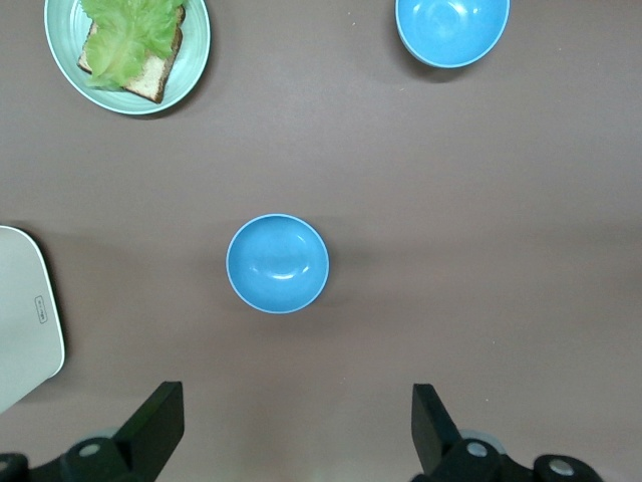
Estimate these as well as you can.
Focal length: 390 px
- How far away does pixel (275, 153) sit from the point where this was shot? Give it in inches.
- Approximately 20.8 inches
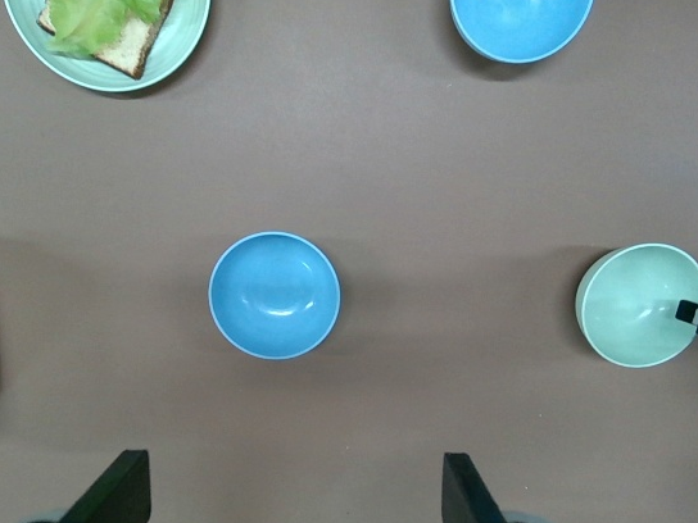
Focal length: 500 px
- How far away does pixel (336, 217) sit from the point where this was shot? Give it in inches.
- Approximately 21.4 inches
